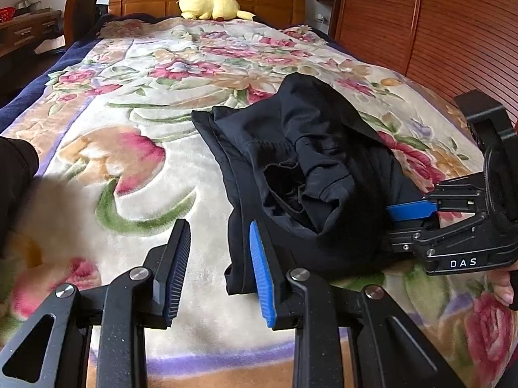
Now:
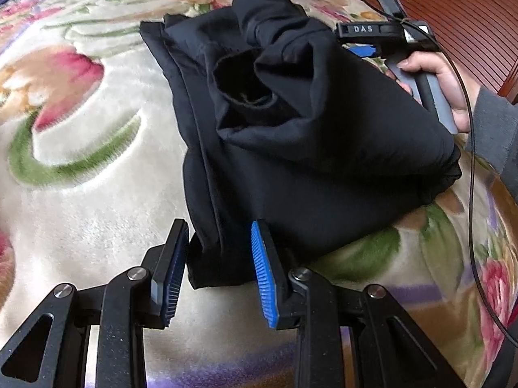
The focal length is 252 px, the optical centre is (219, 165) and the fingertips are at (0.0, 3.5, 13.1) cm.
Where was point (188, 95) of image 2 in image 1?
[233, 176]
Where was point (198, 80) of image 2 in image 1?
[242, 166]
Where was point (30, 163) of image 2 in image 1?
[115, 217]
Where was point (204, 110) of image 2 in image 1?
[246, 188]
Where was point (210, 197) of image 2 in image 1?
[242, 237]
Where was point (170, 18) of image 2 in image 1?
[217, 111]
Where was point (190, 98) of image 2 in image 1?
[235, 178]
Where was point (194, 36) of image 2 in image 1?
[240, 134]
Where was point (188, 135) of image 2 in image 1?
[233, 201]
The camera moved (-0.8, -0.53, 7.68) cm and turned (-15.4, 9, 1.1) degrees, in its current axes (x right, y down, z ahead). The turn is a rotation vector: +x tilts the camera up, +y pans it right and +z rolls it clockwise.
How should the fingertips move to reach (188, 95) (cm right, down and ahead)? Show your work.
Match in image 1: (233, 176)
Lens distortion: too large to triangulate
Estimated depth ≈ 16.7 cm
Right of the camera ≈ -2.2 cm
Down from the camera ≈ -4.8 cm
Offset = (right, down, depth) − fingertips = (-2.2, -4.8, 16.7) − (0.0, 3.5, 13.1) = (-2.2, -8.3, 3.6) cm
Would closing now pinch that exact spot? no
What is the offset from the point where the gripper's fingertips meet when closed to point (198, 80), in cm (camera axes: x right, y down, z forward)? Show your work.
Match in image 1: (242, 166)
Lens distortion: too large to triangulate
Estimated depth ≈ 17.6 cm
Right of the camera ≈ -1.6 cm
Down from the camera ≈ -6.2 cm
Offset = (right, down, depth) − fingertips = (-1.6, -6.2, 17.6) − (0.0, 3.5, 13.1) = (-1.6, -9.7, 4.5) cm
Would closing now pinch that exact spot? no
